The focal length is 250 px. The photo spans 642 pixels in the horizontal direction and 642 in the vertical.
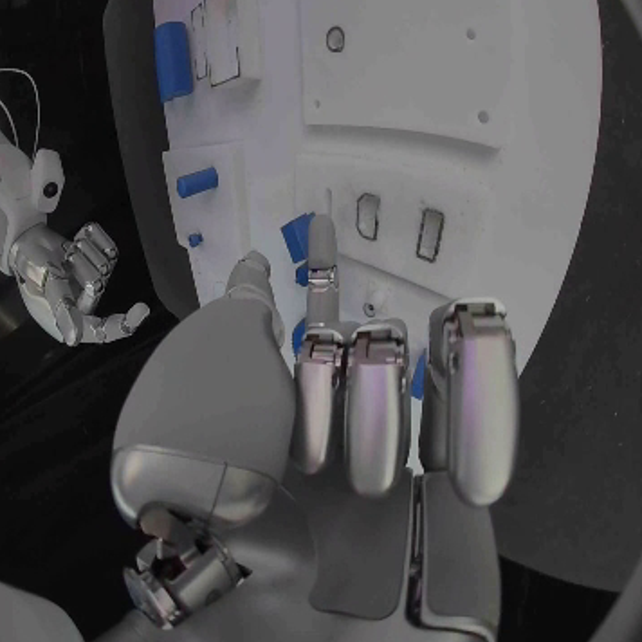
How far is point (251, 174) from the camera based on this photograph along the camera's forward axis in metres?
0.162

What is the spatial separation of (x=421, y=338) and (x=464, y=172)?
8.5cm

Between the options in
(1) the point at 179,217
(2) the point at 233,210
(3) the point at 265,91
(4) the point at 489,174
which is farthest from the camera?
(1) the point at 179,217

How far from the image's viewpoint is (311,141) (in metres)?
0.138

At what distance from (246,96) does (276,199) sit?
66mm

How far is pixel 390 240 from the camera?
0.140 m

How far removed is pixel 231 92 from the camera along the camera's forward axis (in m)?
0.141

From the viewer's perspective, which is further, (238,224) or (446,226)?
(238,224)

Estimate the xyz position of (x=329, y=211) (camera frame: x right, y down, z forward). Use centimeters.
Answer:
(0.6, -5.4, 14.9)

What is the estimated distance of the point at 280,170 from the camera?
6.01 inches

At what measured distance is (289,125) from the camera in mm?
138

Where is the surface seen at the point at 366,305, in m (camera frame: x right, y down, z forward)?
(0.030, -0.008, 0.163)

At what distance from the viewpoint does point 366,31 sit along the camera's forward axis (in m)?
0.095

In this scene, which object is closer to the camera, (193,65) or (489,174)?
(489,174)

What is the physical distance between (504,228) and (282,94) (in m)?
0.147

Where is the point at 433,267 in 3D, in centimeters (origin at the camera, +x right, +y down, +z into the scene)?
(6.5, -2.3, 13.5)

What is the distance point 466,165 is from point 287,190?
11.1 centimetres

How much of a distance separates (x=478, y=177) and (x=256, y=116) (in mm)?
142

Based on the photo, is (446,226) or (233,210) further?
(233,210)

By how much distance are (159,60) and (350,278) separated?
204 mm

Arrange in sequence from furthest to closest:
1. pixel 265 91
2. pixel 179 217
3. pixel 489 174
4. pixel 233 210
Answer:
1. pixel 179 217
2. pixel 233 210
3. pixel 265 91
4. pixel 489 174

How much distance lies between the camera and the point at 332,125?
0.129m

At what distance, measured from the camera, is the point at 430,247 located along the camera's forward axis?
5.19 inches
